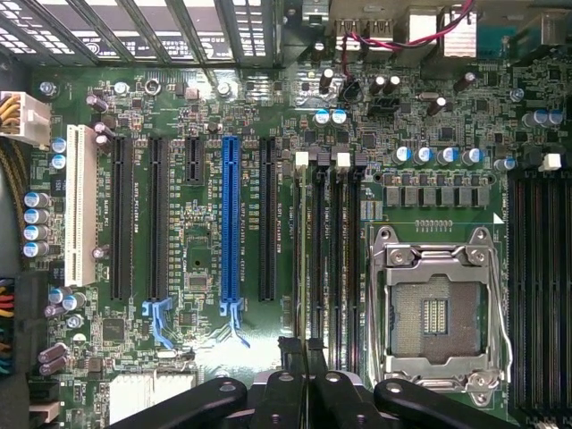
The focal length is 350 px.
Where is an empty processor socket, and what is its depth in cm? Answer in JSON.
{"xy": [435, 308], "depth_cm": 19.9}
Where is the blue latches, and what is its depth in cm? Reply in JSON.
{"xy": [235, 314], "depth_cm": 19.0}
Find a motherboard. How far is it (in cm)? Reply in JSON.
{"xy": [206, 357], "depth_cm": 19.8}
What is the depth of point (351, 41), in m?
0.19
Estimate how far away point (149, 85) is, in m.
0.20
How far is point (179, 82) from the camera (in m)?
0.20
